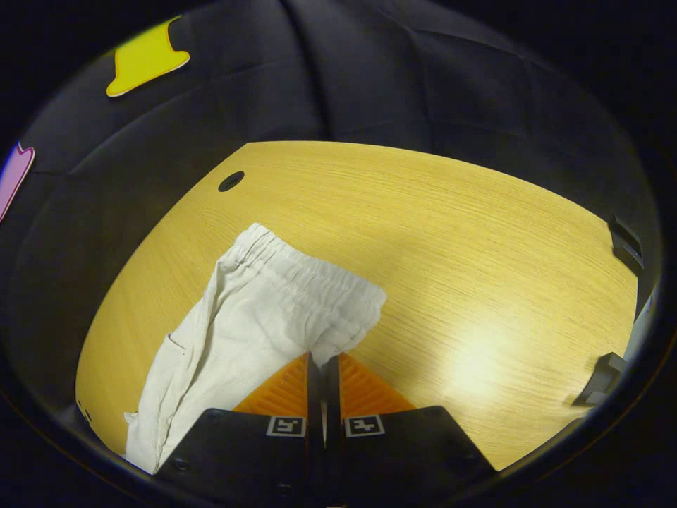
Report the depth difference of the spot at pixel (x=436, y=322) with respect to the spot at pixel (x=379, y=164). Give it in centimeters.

-11.8

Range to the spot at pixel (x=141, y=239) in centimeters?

36.0

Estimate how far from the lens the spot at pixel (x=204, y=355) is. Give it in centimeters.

14.8

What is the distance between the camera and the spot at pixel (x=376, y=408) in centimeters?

7.2

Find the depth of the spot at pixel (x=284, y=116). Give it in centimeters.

45.6

